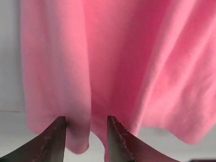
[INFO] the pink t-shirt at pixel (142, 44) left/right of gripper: right
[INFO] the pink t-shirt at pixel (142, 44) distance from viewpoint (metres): 0.137
